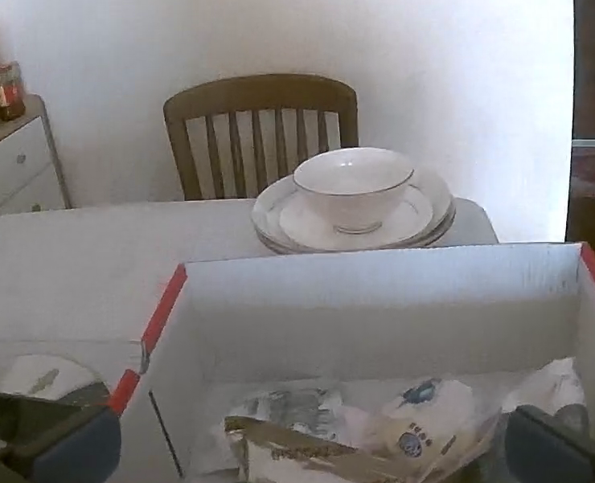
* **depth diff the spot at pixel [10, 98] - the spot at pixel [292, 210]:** 73.2 centimeters
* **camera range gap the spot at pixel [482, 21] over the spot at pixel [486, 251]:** 81.4 centimeters
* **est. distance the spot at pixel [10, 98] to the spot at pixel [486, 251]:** 133.7 centimeters
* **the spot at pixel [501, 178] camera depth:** 135.0 centimeters
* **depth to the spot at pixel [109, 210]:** 79.5 centimeters
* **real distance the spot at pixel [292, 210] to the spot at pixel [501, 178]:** 88.6 centimeters
